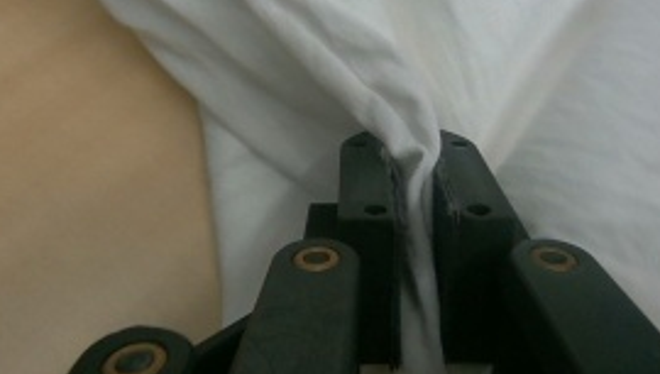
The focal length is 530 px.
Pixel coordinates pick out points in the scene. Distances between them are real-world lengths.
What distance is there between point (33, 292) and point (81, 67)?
0.198ft

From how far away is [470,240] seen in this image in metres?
0.075

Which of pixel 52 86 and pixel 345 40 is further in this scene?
pixel 52 86

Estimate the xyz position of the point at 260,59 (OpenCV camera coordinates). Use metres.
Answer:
(-0.014, -0.026, 0.109)

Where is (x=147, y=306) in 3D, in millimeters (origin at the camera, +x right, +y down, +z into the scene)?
(-41, 27, 125)

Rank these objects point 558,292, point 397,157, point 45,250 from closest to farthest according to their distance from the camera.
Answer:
point 558,292, point 397,157, point 45,250

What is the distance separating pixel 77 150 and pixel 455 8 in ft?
0.337

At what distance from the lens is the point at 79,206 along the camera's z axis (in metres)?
0.133

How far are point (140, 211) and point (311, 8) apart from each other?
0.219 feet

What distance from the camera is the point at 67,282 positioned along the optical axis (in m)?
0.127

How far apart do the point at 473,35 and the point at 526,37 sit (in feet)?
0.057

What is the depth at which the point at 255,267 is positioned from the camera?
0.353 feet

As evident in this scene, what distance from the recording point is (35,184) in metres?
0.135

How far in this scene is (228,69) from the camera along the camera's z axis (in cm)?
11.4

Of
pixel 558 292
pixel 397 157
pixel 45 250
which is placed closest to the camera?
pixel 558 292

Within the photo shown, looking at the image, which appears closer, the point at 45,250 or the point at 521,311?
the point at 521,311

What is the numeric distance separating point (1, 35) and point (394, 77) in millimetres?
117

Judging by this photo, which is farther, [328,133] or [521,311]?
[328,133]

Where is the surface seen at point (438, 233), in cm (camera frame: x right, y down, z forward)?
(1.7, 0.7, 8.4)

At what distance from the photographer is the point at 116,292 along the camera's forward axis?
127 mm

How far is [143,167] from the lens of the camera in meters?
0.137

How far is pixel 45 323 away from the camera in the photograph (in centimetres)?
12.4

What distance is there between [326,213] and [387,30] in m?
0.040
